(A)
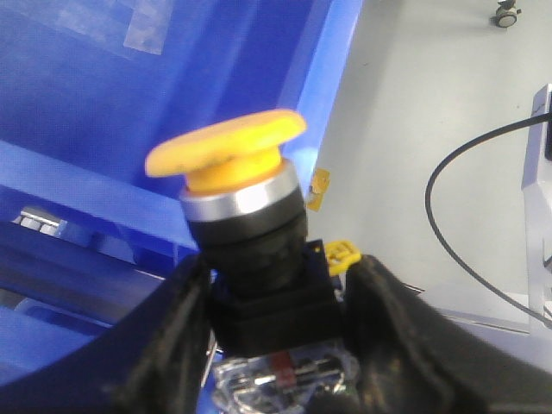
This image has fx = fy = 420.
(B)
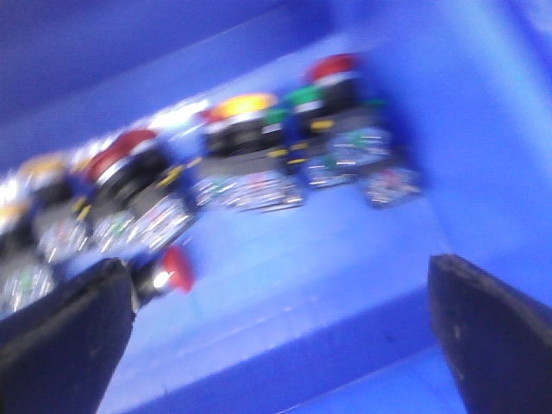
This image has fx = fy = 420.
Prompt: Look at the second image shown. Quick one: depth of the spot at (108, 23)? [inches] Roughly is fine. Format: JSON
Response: {"estimate_in": 10}

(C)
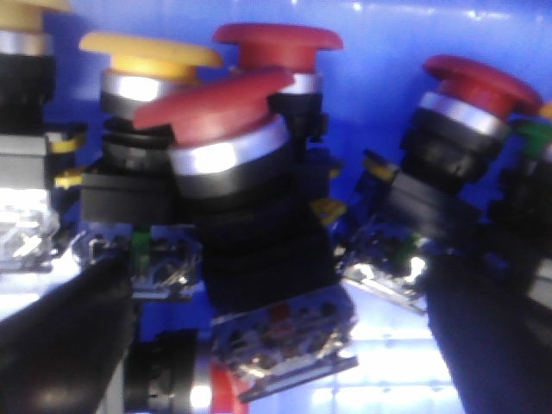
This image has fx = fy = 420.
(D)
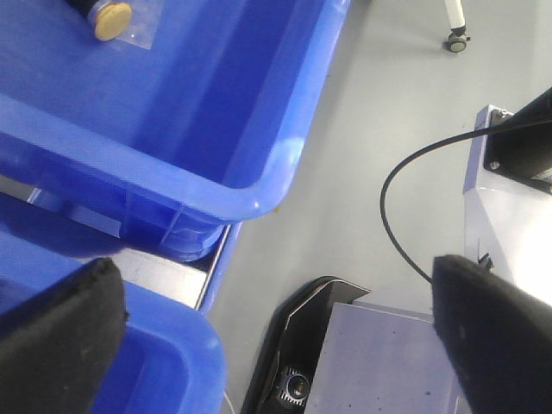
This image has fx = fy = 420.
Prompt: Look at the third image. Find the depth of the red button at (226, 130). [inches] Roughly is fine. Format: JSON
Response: {"estimate_in": 4}

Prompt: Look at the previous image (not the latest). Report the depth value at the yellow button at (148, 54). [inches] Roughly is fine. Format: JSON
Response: {"estimate_in": 4}

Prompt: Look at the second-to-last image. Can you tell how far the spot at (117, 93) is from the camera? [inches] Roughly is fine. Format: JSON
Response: {"estimate_in": 5}

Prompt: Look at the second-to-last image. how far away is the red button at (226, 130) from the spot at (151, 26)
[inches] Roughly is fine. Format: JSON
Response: {"estimate_in": 3}

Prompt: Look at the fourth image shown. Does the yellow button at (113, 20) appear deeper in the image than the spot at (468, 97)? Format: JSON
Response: {"estimate": false}

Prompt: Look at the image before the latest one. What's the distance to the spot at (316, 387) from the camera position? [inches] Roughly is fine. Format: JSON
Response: {"estimate_in": 7}

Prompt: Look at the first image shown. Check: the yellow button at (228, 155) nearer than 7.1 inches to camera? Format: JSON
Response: {"estimate": true}

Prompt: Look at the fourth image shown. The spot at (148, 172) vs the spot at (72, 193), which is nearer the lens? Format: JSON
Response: {"estimate": "spot at (148, 172)"}

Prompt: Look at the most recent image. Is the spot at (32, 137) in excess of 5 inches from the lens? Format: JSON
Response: {"estimate": true}

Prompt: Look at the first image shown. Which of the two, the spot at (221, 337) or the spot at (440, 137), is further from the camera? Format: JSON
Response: {"estimate": "spot at (440, 137)"}

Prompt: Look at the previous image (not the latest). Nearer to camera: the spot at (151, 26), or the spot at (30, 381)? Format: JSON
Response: {"estimate": "spot at (30, 381)"}

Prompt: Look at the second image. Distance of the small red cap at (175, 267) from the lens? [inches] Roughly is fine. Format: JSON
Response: {"estimate_in": 12}

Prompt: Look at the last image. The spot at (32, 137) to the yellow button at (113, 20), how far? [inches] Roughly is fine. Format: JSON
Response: {"estimate_in": 8}

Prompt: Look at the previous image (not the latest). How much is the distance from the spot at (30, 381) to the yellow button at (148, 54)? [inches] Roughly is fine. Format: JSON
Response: {"estimate_in": 3}

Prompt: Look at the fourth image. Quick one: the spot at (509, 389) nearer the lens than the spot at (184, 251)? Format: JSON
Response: {"estimate": true}

